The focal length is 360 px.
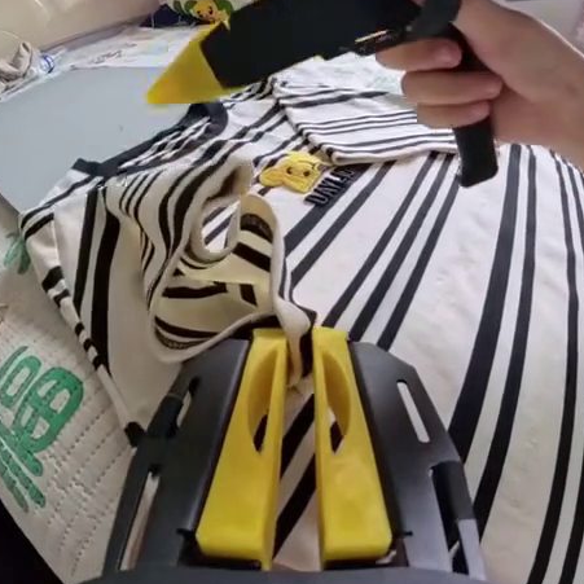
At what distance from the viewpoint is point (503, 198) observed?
1.393ft

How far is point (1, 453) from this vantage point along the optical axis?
0.842 feet

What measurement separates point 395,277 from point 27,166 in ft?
2.35

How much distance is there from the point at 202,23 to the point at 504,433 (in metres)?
2.50

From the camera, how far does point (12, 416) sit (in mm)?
274

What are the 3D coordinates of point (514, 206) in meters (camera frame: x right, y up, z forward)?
(0.285, 0.114, 0.414)

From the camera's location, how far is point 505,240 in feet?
1.21

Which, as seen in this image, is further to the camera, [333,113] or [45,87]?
[45,87]

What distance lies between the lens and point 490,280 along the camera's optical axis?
32.8 centimetres

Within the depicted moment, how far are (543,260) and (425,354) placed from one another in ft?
0.67

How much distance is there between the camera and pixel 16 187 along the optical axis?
0.54 meters

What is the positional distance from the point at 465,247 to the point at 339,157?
0.697 ft

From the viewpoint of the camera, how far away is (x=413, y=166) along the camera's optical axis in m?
0.48

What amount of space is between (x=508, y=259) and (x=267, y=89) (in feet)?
1.89

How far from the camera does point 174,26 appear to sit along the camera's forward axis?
1.88 m

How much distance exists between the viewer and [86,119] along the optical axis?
73.7 centimetres

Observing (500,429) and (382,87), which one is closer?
(500,429)

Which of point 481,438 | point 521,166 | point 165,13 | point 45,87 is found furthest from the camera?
point 165,13

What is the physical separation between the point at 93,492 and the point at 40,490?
60 mm

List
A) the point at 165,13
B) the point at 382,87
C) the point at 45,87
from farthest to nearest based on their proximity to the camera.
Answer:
1. the point at 165,13
2. the point at 45,87
3. the point at 382,87

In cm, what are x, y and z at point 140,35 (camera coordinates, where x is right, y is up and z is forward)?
(-89.6, 154.1, 177.2)

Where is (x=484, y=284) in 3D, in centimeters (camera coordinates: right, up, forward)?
(18.6, 1.0, 32.4)

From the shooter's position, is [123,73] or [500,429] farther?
[123,73]
